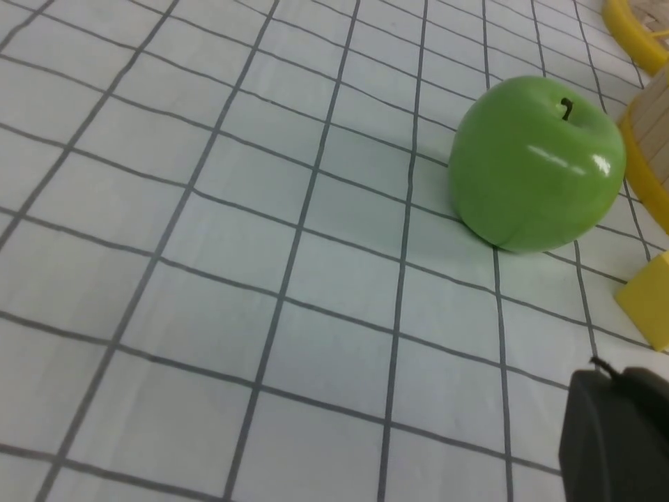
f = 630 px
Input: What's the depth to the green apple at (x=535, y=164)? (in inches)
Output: about 10.5 inches
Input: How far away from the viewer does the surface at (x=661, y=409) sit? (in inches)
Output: about 3.8 inches
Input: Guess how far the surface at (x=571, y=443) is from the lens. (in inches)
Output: about 4.3 inches
